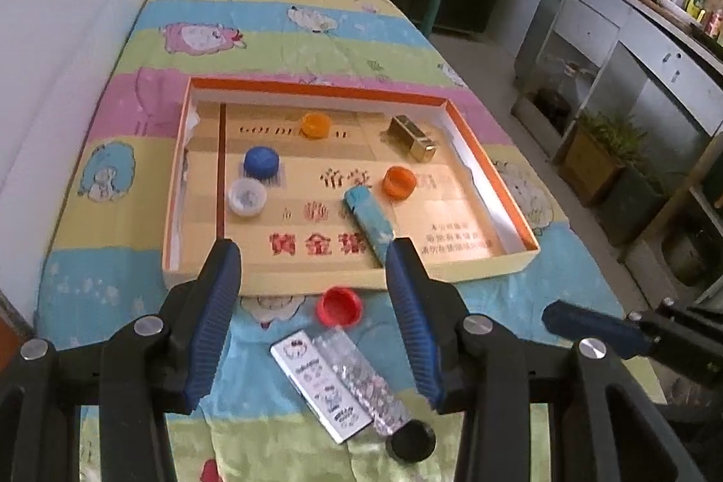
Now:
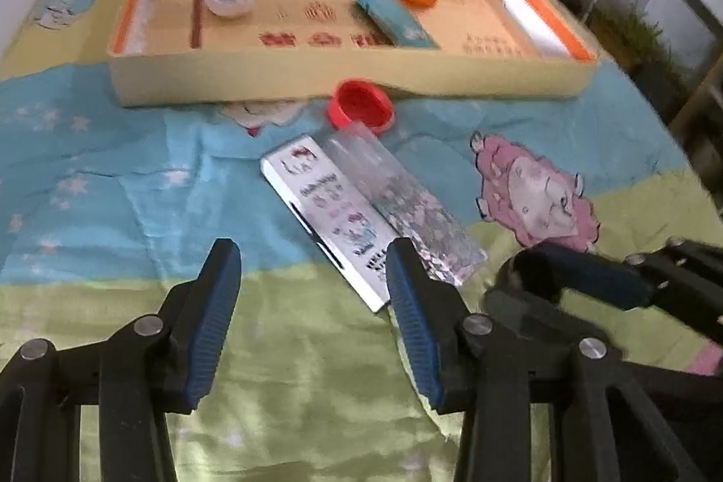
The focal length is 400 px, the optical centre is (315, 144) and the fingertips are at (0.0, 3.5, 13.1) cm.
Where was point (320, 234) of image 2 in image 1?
[306, 397]
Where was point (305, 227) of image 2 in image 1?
[297, 391]
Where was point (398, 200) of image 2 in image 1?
[357, 380]
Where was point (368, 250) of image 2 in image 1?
[336, 409]
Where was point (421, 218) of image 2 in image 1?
[370, 392]
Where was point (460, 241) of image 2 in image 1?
[394, 405]
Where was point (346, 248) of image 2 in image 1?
[322, 407]
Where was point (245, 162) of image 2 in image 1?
[259, 345]
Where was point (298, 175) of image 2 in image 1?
[294, 359]
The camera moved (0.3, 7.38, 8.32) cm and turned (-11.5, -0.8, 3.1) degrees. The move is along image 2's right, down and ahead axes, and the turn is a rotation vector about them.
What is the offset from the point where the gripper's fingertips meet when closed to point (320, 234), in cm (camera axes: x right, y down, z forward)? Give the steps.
In image 1: (306, 397)
Lens distortion: too large to triangulate
Depth by eye ≈ 14.7 cm
Right of the camera = (x − centre x) × depth / focal length = (320 − 315) × 14.7 / 400 = 0.2 cm
Down from the camera = (y − centre y) × depth / focal length = (234 − 144) × 14.7 / 400 = 3.3 cm
From the fingertips = (right, down, depth) − fingertips = (0.2, 3.3, 14.7) − (0.0, 3.5, 13.1) = (0.2, -0.2, 1.6) cm
Is that point where the fingertips would close? no
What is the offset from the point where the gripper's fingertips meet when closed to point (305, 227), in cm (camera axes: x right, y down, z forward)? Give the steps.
In image 1: (297, 391)
Lens distortion: too large to triangulate
Depth by eye ≈ 15.3 cm
Right of the camera = (x − centre x) × depth / focal length = (305 − 315) × 15.3 / 400 = -0.4 cm
Down from the camera = (y − centre y) × depth / focal length = (227 − 144) × 15.3 / 400 = 3.2 cm
From the fingertips = (right, down, depth) − fingertips = (-0.4, 3.2, 15.3) − (0.0, 3.5, 13.1) = (-0.4, -0.3, 2.2) cm
Is that point where the fingertips would close? no
